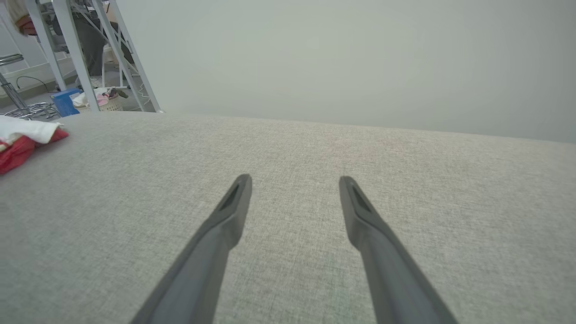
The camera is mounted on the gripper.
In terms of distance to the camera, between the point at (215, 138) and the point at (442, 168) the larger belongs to the point at (215, 138).
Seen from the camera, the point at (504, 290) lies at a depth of 113 millimeters.
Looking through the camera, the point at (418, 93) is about 438 millimeters away.
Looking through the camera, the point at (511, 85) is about 376 millimeters away.
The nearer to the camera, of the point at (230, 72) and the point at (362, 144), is the point at (362, 144).
